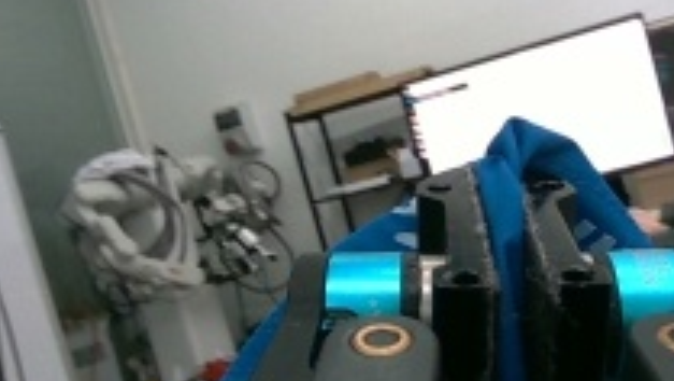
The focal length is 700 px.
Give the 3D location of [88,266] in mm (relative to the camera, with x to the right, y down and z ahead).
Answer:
(-996, 309, 2979)

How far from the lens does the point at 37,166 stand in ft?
11.02

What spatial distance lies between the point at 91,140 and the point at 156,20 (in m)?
0.71

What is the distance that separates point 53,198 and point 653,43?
9.012 feet

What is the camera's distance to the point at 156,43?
12.579 feet

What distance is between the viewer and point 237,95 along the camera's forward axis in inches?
144.09

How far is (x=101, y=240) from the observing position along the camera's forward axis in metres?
2.81

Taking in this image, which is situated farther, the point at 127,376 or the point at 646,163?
the point at 127,376

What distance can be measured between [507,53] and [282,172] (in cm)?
206.6

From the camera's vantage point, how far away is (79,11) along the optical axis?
3889mm

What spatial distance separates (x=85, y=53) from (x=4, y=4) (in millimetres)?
480

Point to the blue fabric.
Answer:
[511,288]

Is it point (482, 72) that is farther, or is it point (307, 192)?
point (307, 192)

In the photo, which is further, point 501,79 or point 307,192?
point 307,192

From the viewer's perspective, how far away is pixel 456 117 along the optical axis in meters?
1.73

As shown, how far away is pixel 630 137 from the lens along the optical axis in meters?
1.62

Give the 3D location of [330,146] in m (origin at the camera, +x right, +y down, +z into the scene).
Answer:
(-0.021, -0.217, 3.526)

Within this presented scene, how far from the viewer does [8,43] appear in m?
3.40
